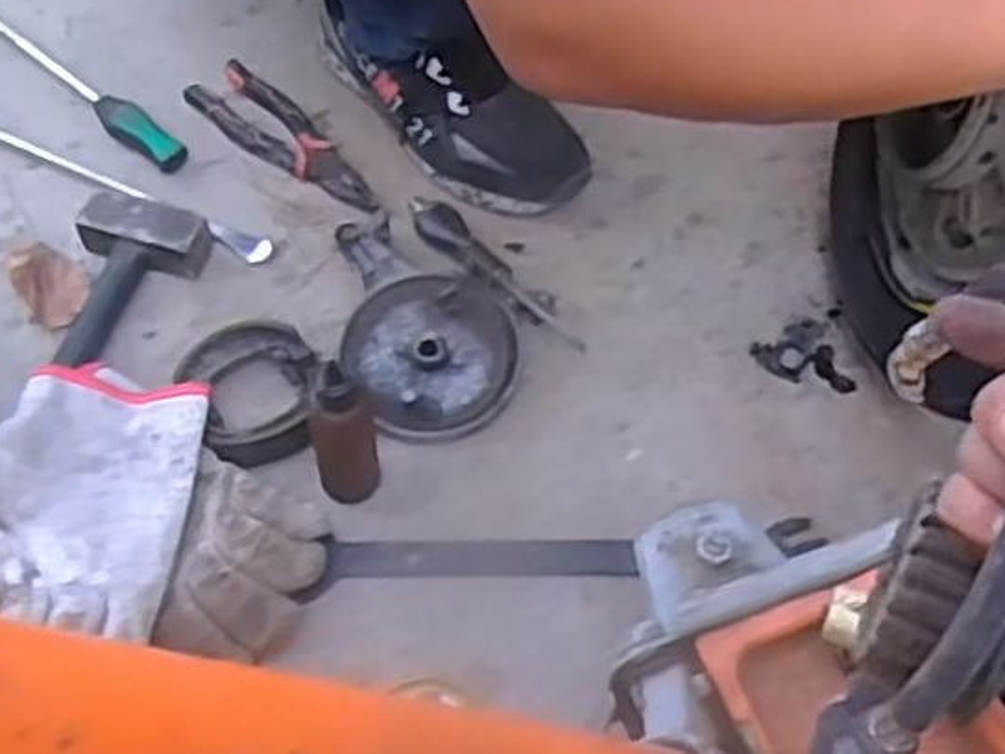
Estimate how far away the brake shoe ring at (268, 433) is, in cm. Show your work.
Opposite edges: (249, 320), (249, 468)
Actual size ≈ 10.0 cm
Size in pixels = 468 − 320 = 148 px
Focal length ≈ 1170 px
Depth = focal length × actual size ÷ size in pixels = 1170 × 10.0 ÷ 148 = 79.1 cm
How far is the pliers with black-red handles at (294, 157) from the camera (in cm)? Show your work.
Opposite edges: (199, 84), (372, 213)
Actual size ≈ 17.1 cm
Size in pixels = √((372 − 199)² + (213 − 84)²) = 216 px
Depth = focal length × actual size ÷ size in pixels = 1170 × 17.1 ÷ 216 = 92.6 cm
